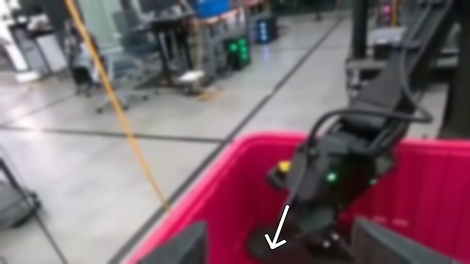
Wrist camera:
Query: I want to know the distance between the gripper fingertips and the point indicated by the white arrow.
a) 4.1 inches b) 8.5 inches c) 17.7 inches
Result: c
